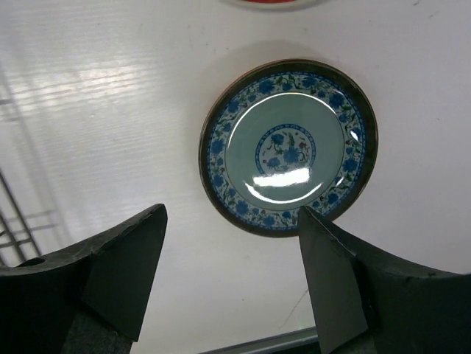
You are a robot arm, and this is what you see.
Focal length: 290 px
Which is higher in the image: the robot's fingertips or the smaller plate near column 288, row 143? the smaller plate near column 288, row 143
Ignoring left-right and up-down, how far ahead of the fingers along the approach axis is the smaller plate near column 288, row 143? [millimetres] 99
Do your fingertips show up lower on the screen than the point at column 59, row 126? yes
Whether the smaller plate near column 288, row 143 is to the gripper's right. yes
